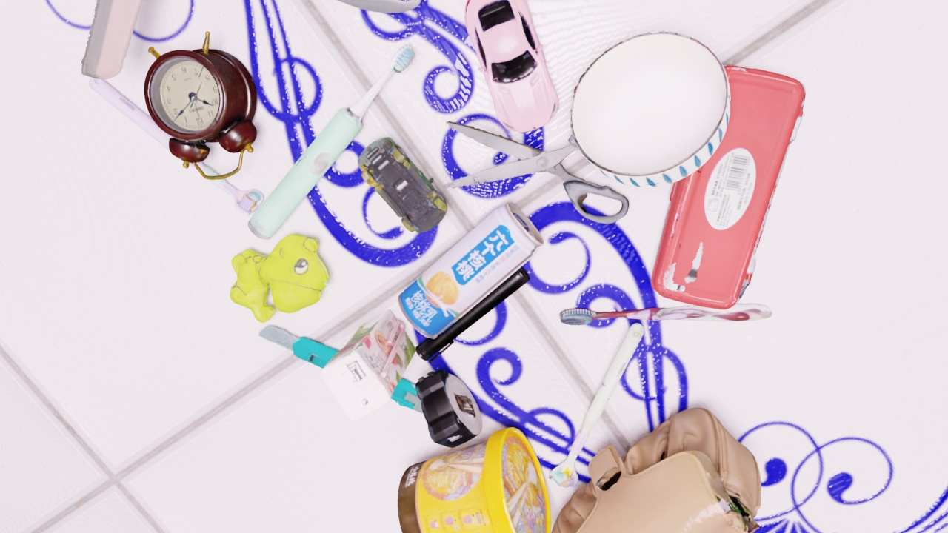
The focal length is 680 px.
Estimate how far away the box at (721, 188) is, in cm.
57.1
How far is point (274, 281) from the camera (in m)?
0.632
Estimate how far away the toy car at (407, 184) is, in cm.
60.2
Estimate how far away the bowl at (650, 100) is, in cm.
52.5
